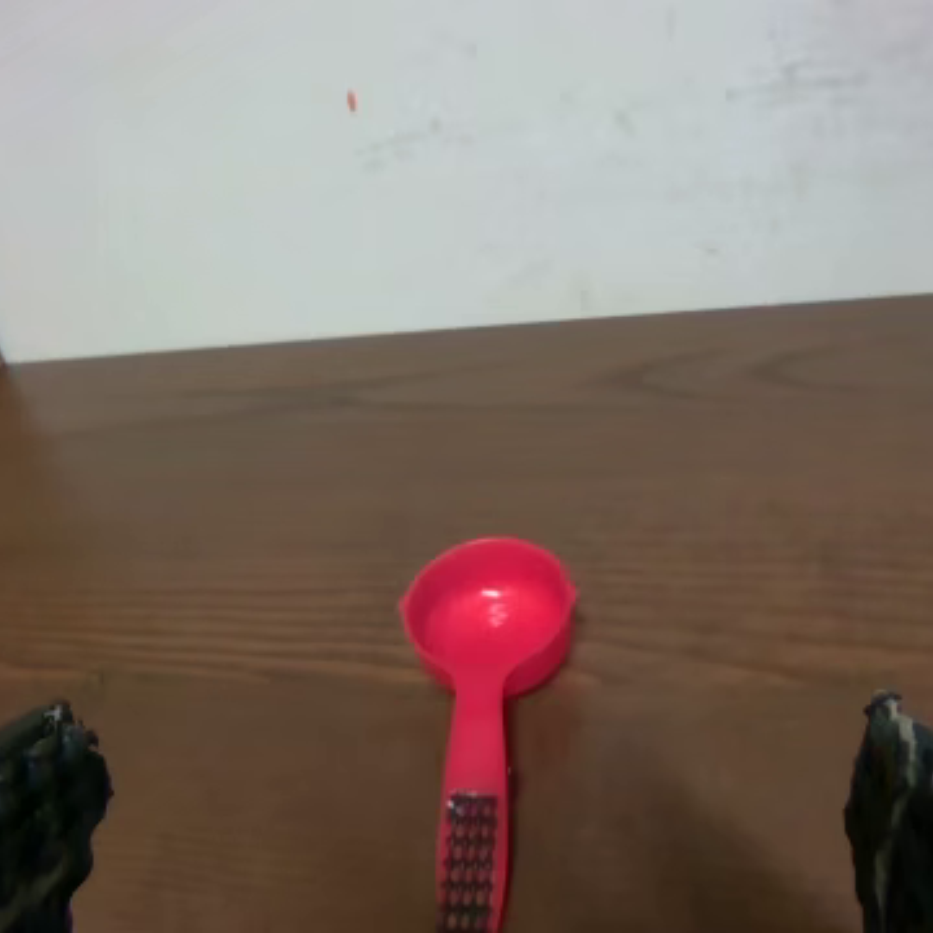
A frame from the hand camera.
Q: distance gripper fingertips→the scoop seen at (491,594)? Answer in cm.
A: 25.8 centimeters
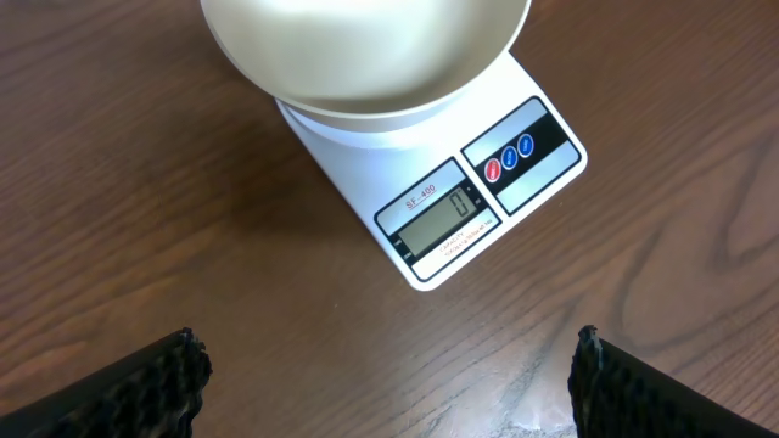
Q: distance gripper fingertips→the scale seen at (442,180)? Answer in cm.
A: 17.9 centimeters
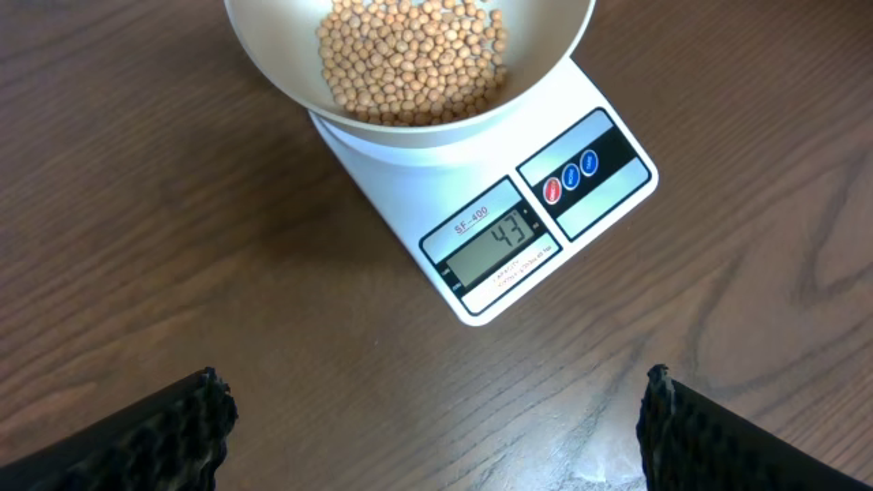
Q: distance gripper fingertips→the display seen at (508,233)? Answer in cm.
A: 17.4 centimeters
